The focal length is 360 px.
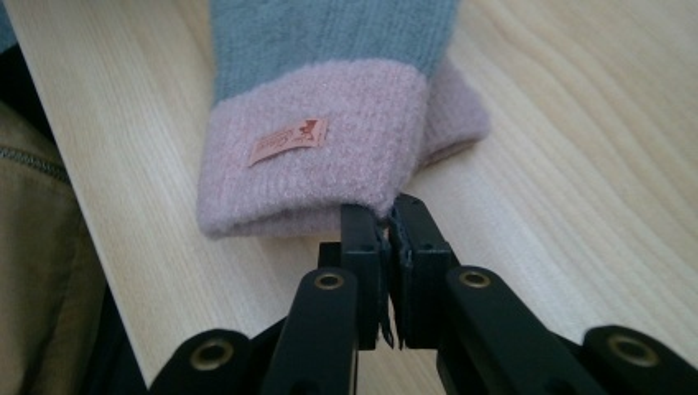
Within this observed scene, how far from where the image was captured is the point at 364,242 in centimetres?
7.9

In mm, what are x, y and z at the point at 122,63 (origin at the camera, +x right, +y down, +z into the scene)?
(-120, -71, 188)

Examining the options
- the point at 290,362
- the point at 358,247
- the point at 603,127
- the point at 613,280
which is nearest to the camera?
the point at 290,362

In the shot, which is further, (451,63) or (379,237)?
(451,63)

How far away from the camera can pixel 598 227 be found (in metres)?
0.16

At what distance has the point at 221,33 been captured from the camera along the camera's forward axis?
17.3 centimetres

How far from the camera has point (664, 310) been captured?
0.487 feet

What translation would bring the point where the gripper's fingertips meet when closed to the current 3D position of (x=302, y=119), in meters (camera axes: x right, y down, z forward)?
(-0.026, -0.036, 0.022)

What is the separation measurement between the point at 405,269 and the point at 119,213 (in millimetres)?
147

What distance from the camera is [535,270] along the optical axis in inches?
6.05

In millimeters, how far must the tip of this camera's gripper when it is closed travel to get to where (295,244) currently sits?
58

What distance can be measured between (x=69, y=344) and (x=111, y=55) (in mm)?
160

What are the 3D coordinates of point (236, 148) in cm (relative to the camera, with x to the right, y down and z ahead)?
(-4.4, -1.9, 13.9)

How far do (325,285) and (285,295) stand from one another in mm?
87

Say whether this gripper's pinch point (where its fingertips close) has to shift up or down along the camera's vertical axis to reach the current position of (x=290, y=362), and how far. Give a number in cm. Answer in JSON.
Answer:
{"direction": "down", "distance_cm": 1.7}

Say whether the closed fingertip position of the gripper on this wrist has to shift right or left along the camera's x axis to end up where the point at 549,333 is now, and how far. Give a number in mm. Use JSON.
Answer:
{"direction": "right", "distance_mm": 22}

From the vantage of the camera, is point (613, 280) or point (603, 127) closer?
point (613, 280)

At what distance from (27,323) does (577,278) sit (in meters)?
0.26

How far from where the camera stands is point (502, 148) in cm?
17.1

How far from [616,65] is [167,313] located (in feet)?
0.81

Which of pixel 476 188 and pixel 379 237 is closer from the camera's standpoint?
pixel 379 237

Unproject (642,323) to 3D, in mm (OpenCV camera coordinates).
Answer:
(122, 52, 147)

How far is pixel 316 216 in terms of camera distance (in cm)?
11.3

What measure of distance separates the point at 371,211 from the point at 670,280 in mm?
147

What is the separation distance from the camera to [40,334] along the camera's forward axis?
0.18 m

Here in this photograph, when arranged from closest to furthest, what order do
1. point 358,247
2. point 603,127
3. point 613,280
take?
point 358,247, point 613,280, point 603,127

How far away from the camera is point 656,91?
0.18 m
